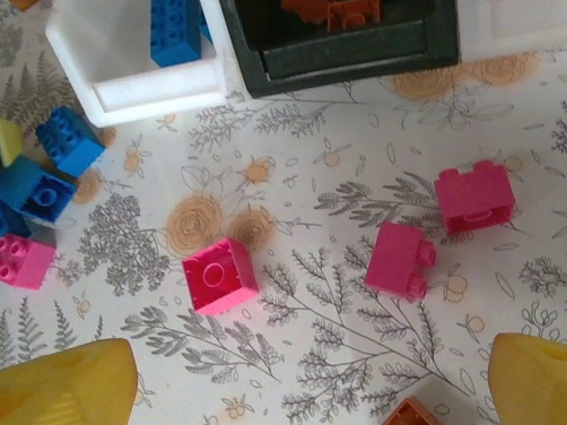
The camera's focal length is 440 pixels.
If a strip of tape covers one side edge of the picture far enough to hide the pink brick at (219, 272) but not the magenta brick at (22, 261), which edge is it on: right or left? right
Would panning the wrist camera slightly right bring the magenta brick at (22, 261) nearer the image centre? no
